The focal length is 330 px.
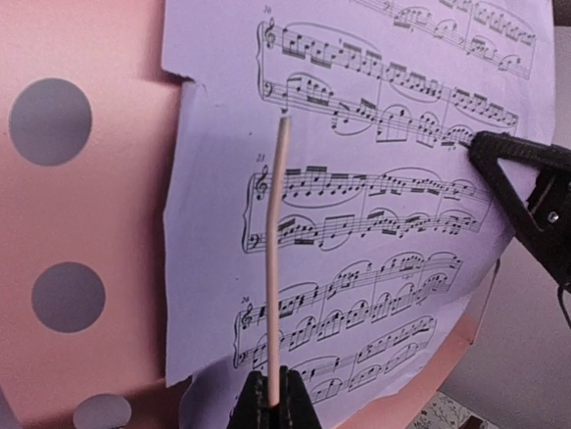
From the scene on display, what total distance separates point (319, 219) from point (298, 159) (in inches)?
1.07

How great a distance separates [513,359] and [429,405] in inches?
9.44

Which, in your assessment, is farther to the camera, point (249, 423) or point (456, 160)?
point (456, 160)

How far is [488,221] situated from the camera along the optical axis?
172 mm

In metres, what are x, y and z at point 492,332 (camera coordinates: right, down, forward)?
(0.509, 0.288, 0.679)

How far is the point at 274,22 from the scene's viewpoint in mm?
96

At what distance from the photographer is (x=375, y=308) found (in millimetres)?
167

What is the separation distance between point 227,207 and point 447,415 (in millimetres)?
858

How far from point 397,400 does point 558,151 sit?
0.673ft

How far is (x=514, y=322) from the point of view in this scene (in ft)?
2.076

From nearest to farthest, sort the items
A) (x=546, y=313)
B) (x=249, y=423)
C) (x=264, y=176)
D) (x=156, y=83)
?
1. (x=249, y=423)
2. (x=156, y=83)
3. (x=264, y=176)
4. (x=546, y=313)

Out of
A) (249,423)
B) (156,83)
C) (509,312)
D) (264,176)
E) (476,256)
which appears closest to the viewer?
(249,423)

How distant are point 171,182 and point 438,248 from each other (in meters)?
0.148

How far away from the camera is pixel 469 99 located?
14.4 centimetres

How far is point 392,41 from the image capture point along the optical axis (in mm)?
120

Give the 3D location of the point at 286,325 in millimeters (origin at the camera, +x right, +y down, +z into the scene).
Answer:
(1, 46, 135)

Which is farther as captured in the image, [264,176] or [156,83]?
[264,176]

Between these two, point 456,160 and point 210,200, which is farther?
point 456,160

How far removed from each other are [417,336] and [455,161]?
11.6 cm

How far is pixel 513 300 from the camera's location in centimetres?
63.7

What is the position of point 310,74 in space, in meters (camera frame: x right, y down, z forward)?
(0.009, -0.047, 0.106)

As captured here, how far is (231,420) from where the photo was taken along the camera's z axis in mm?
66

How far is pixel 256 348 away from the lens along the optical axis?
0.428ft
